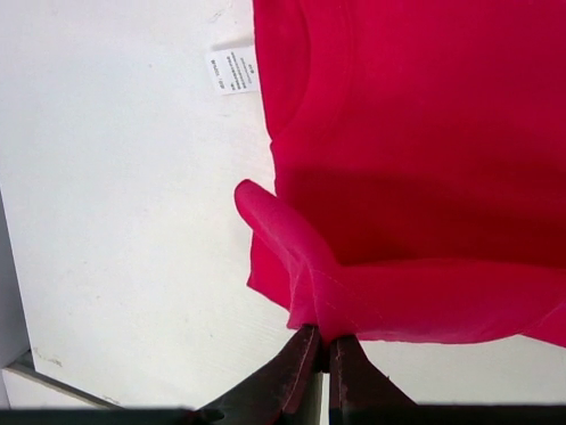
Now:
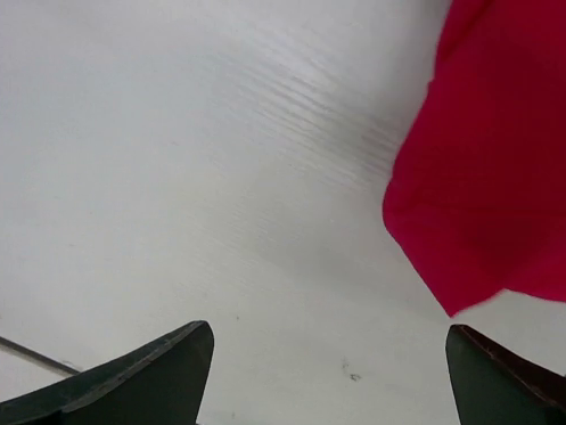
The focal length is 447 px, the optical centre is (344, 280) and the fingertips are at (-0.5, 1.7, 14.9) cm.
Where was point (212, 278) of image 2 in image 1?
[187, 305]
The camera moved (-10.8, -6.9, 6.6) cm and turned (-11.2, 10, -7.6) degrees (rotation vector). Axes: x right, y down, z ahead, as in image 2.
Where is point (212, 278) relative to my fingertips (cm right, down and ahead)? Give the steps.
In image 1: (187, 305)
Lens distortion: small
With the camera's turn undone = (187, 305) rotated by (11.2, -10, 7.6) degrees = (94, 187)
Disparity in x = 94 - 212 = -118 px
Pixels from centre = 94 - 344 = -250 px
Depth = (focal length * move right - pixels from centre * move ahead) / disparity = (447 * (-10.8) - (-250) * 6.6) / (-118) = (-4827.6 - (-1650)) / (-118) = -3177.6 / (-118) = 26.9 cm
Right of the camera = (x - centre x) * depth / focal length = (212 - 344) * 26.9 / 447 = -7.9 cm
Down from the camera = (y - centre y) * depth / focal length = (278 - 280) * 26.9 / 447 = -0.1 cm
Offset = (right, down, depth) - fingertips = (-7.9, -0.1, 26.9) - (-0.5, 1.7, 14.9) = (-7.4, -1.8, 12.0) cm
Between the fingers? no
